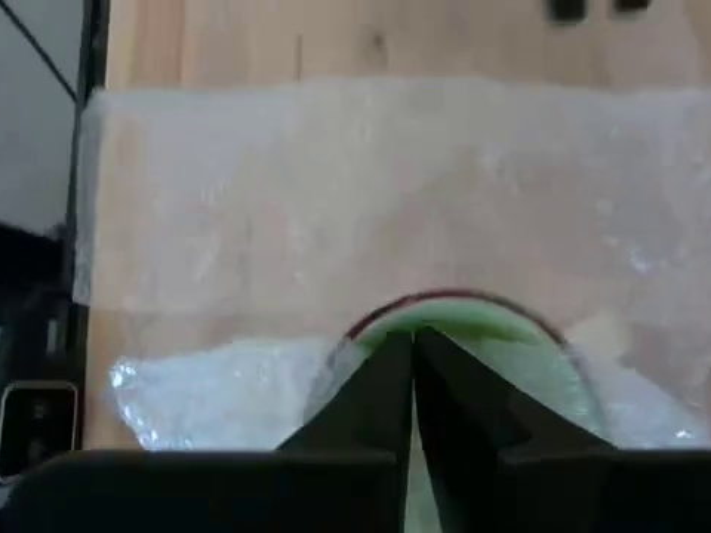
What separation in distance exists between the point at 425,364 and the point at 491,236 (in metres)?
0.190

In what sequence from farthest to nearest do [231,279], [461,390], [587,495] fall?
1. [231,279]
2. [461,390]
3. [587,495]

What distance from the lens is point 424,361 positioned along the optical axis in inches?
3.44

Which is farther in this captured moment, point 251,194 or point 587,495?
point 251,194

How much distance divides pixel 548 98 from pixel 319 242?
0.160 metres

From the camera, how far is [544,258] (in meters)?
0.256

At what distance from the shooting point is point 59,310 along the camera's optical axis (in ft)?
0.916

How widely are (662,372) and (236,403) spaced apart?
8.60 inches

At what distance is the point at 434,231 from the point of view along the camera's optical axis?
0.267 metres

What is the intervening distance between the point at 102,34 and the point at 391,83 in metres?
0.211

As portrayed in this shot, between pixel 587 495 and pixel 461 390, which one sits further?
pixel 461 390

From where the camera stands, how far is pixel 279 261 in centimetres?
27.5

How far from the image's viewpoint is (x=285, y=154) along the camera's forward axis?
0.960 ft

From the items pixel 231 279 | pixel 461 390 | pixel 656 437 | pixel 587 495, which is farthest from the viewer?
pixel 231 279

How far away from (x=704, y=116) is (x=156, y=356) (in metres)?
0.337

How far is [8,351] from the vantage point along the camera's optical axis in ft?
0.777

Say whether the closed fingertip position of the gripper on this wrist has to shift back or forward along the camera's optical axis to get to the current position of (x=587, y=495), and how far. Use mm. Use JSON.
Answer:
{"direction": "back", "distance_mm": 70}

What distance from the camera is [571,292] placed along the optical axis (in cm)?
24.9

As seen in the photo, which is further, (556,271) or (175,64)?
(175,64)

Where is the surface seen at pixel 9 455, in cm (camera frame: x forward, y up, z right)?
(22.1, -8.6, -15.7)

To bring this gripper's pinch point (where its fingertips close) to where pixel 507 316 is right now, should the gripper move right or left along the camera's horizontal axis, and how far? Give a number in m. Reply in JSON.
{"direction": "right", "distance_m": 0.033}

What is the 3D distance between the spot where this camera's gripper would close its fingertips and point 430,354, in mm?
20

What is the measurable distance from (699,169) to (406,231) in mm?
165

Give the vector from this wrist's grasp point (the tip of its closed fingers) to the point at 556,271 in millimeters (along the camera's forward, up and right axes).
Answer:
(144, 16, 93)

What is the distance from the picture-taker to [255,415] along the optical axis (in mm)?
254

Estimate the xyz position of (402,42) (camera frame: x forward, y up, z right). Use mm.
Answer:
(303, 142, 30)

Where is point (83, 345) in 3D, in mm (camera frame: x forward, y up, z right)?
(278, -45, -155)
